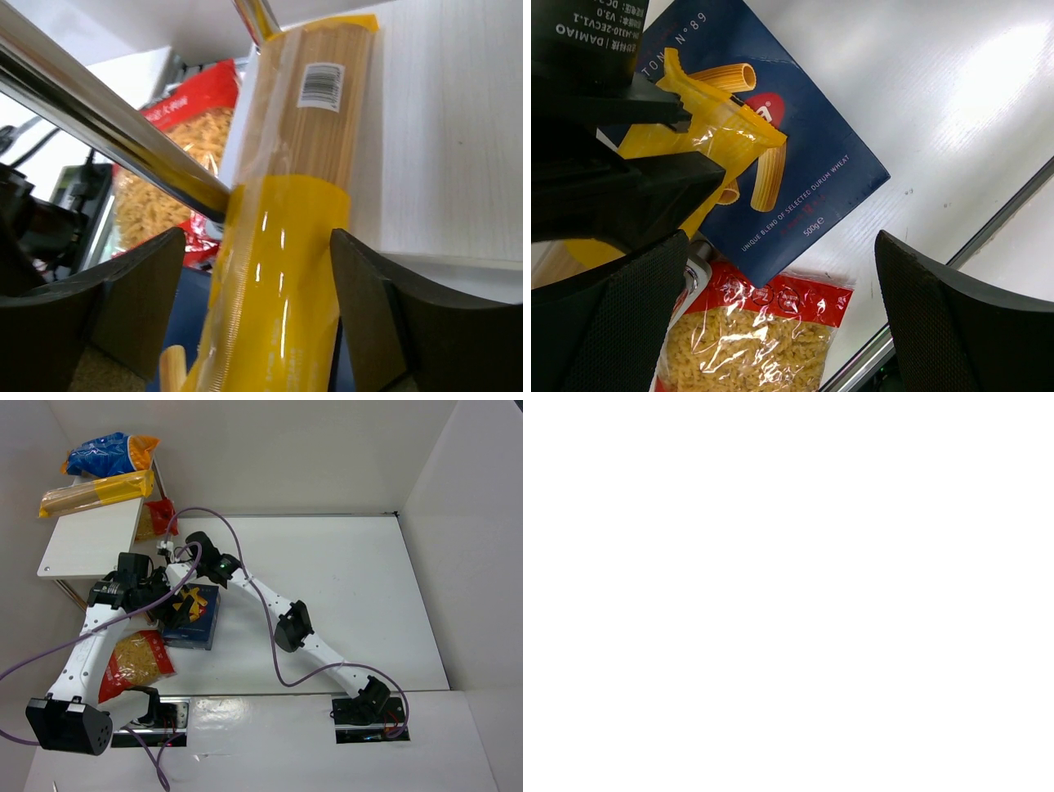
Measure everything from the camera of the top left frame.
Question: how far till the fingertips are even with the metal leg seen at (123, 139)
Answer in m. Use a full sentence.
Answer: Only counting the approach direction, the metal leg seen at (123, 139) is forward of the fingertip plane by 0.023 meters.

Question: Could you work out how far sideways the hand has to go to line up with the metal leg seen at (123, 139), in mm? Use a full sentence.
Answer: The off-center distance of the metal leg seen at (123, 139) from the gripper centerline is 56 millimeters to the left.

